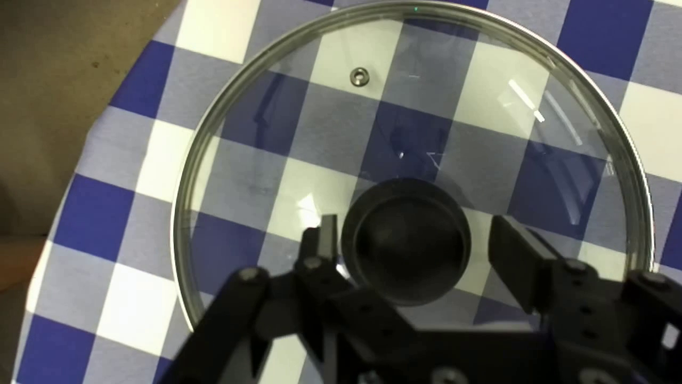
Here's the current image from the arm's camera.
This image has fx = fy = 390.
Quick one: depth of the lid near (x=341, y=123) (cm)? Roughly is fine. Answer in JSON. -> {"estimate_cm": 21}
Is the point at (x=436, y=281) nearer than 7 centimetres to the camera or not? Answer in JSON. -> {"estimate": false}
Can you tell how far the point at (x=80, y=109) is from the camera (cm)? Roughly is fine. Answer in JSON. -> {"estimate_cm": 102}
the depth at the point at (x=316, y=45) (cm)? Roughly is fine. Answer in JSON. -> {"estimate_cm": 21}
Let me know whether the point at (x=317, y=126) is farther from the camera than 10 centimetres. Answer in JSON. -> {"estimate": true}
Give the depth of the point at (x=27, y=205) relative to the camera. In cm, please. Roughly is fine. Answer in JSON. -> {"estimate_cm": 104}
